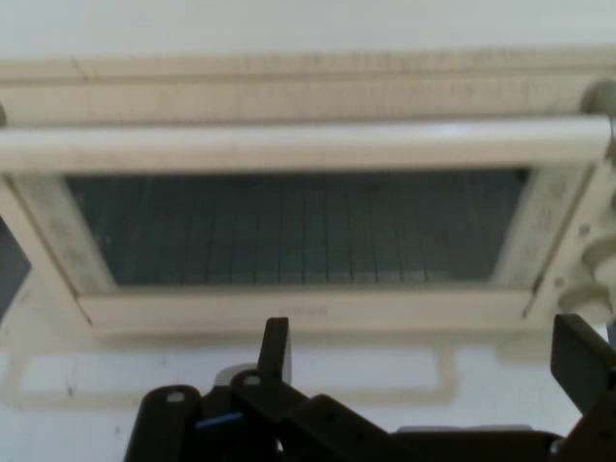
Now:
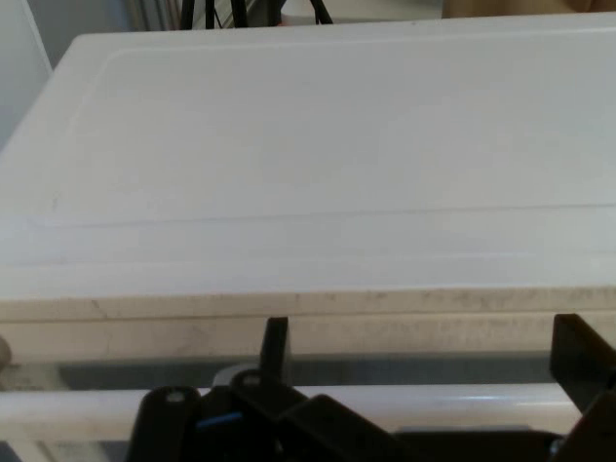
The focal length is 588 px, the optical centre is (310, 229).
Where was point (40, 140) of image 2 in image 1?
out of view
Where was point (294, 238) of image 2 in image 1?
[243, 16]
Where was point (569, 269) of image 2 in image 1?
[478, 38]
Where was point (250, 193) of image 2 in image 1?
out of view
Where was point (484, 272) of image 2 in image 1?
[406, 41]
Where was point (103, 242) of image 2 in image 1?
[73, 17]
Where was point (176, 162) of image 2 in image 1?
out of view
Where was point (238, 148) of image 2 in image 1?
out of view
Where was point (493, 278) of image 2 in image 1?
[413, 45]
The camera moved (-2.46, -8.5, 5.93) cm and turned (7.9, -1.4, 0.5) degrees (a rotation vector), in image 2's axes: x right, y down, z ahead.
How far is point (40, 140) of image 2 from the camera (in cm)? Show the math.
Same point in image 1: out of view, so can't triangulate
Depth by eye ≈ 39.9 cm
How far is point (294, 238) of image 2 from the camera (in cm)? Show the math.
Same point in image 1: (243, 16)
Lens distortion: small
With the camera's turn undone = (243, 16) rotated by (-7.9, 1.4, -0.5) degrees = (258, 105)
Parallax in y = 105 - 238 = -133 px
Pixels from centre = 105 - 229 = -124 px
Depth = (focal length × move down - pixels from centre × move ahead) / parallax = (588 × (-8.5) - (-124) × 5.93) / (-133) = (-4998 - (-735.32)) / (-133) = -4262.68 / (-133) = 32.1 cm
